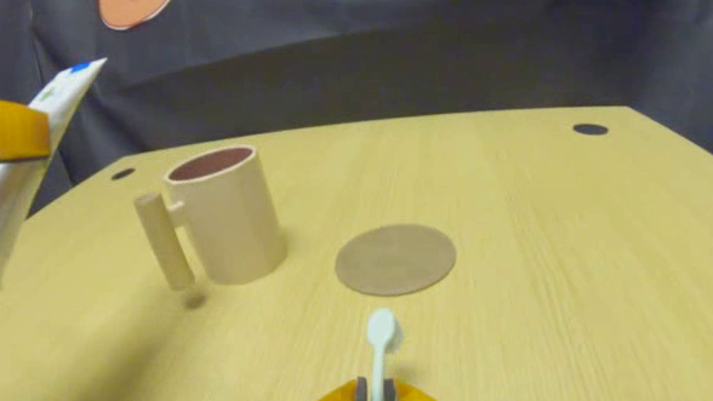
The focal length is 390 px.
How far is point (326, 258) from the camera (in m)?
0.299
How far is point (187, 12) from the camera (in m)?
0.590
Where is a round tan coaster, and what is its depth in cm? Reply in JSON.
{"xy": [398, 257], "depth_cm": 28.6}
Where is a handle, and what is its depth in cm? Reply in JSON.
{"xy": [155, 215], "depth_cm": 21.5}
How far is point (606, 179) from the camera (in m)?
0.343
